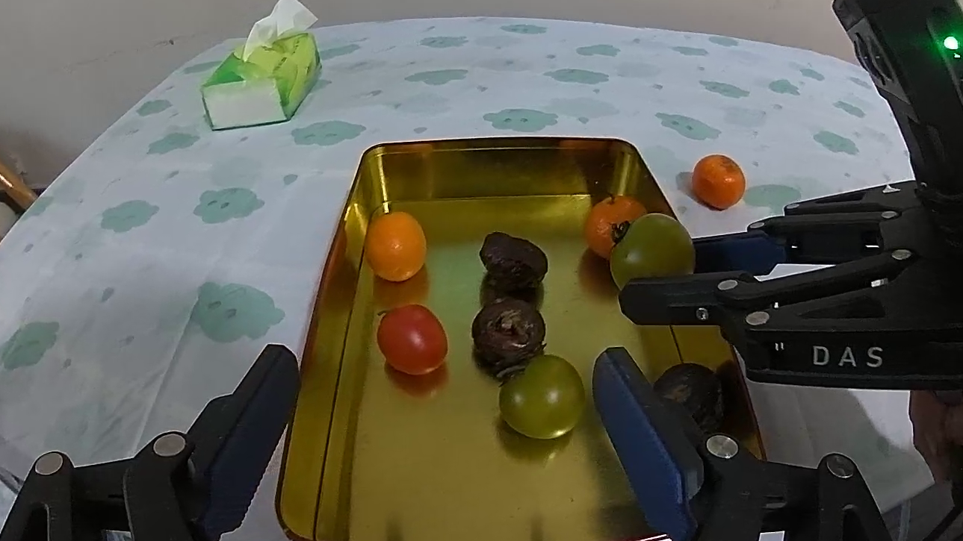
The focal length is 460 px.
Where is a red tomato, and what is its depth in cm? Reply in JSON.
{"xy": [410, 336], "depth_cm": 20.4}
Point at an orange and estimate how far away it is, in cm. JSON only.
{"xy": [394, 236], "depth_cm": 24.8}
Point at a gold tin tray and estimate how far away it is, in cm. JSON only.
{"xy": [397, 468], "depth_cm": 17.9}
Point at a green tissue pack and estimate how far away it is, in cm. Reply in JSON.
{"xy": [269, 71], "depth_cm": 41.3}
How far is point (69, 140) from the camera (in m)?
1.162
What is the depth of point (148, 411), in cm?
19.8
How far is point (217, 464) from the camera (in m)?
0.069
